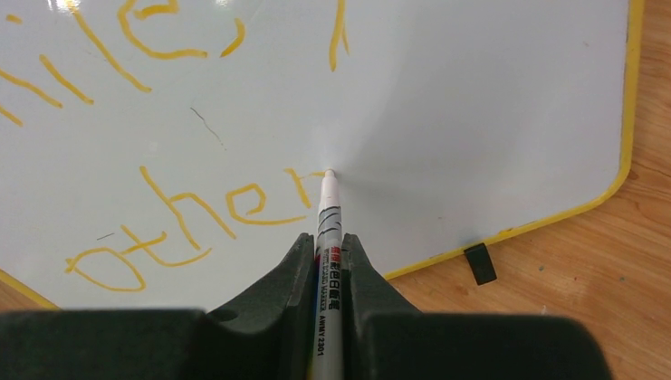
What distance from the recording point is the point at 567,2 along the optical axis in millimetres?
151

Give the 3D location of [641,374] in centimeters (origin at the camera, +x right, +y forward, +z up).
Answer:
(17.8, 21.8, -10.7)

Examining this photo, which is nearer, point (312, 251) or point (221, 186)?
point (312, 251)

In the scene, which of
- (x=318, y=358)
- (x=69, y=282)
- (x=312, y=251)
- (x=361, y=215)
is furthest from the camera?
(x=69, y=282)

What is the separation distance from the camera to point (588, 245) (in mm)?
241

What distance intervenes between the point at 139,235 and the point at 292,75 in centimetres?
12.4

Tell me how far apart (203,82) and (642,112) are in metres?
0.272

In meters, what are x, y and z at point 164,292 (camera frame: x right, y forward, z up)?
(-0.105, 0.242, -0.063)

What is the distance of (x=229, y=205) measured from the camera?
8.01 inches

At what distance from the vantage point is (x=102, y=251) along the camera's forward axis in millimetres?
218

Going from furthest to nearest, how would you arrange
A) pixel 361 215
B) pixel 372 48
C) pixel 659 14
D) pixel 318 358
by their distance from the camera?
pixel 659 14 → pixel 361 215 → pixel 372 48 → pixel 318 358

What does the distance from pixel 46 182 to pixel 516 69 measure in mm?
222

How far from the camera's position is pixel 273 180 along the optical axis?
195 mm

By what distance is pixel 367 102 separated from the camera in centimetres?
17.2

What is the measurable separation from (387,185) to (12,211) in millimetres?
188

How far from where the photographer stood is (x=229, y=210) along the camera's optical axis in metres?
0.205

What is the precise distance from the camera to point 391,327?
0.035m

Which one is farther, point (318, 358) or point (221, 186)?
point (221, 186)

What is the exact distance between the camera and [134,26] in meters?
0.148

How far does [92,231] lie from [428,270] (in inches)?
8.04

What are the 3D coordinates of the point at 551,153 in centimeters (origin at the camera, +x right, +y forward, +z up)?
(10.9, 19.3, 1.9)

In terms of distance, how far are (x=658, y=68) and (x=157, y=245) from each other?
13.27 inches

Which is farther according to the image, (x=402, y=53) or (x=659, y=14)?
(x=659, y=14)
